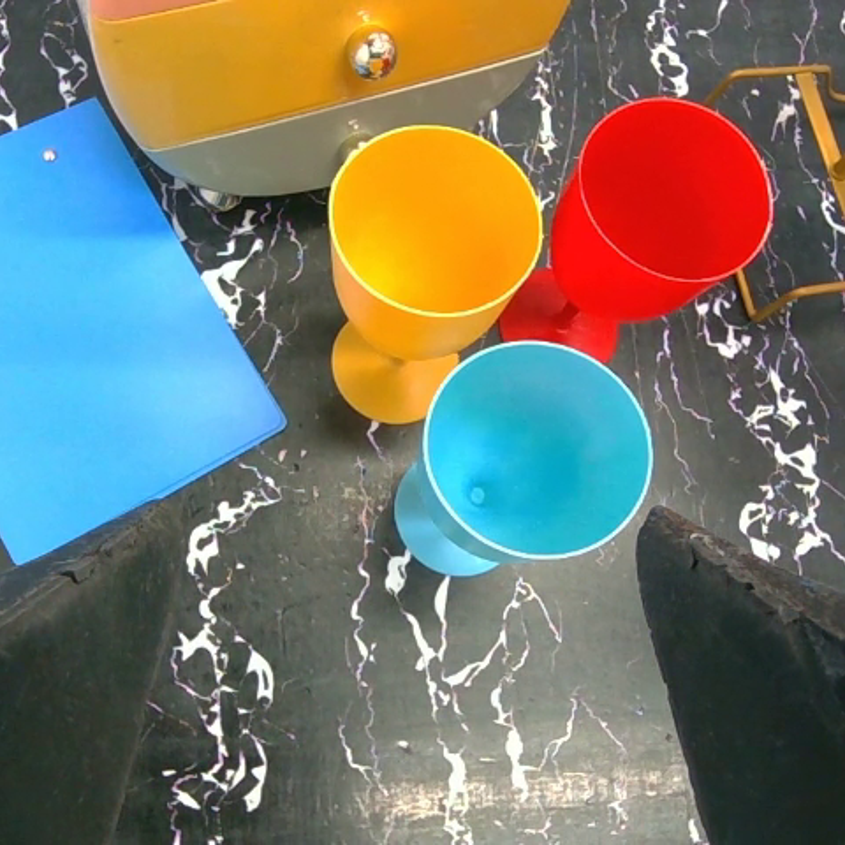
If this image were mirrored top-to-bottom, would the yellow goblet near (435, 210) then be to the left or right of the red goblet near (664, 206)? Answer in JSON.
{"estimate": "left"}

Suppose the image is mirrored so that its left and right trade places. Is the red goblet near (664, 206) then on the right or left side? Answer in JSON.
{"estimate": "left"}

